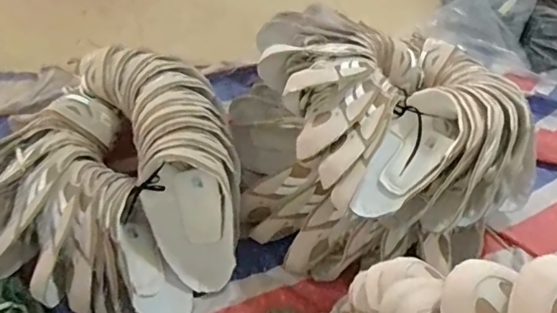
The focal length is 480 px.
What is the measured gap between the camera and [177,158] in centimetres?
80.4

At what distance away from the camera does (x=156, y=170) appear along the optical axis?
2.717 ft

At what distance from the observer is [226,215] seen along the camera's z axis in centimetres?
84.5

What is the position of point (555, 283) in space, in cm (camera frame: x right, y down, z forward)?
(24.6, 11.0, 43.9)

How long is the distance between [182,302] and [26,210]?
0.946 feet

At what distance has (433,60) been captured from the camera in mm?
934

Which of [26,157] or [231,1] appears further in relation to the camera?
[231,1]

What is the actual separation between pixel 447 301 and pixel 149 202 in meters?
0.518

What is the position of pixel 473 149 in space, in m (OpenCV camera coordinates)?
(0.302, -0.014, 0.740)

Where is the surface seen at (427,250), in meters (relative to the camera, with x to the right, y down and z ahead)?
(0.247, 0.152, 0.816)

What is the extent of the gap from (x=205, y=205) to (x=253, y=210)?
0.091m

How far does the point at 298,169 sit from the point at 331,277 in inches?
7.56

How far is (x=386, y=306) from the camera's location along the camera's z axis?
576mm

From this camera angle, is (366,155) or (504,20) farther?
(504,20)

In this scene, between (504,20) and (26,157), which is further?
(504,20)

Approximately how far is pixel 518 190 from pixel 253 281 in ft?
1.614

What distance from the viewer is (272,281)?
0.863m

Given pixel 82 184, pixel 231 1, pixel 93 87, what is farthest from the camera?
pixel 231 1

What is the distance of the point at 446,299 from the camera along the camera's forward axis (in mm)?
505

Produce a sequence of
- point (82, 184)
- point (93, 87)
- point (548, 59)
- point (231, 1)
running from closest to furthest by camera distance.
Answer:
1. point (82, 184)
2. point (93, 87)
3. point (548, 59)
4. point (231, 1)

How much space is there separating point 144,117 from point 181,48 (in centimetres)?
48.7

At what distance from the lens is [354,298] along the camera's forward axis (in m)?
0.668

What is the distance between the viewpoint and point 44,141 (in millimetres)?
863
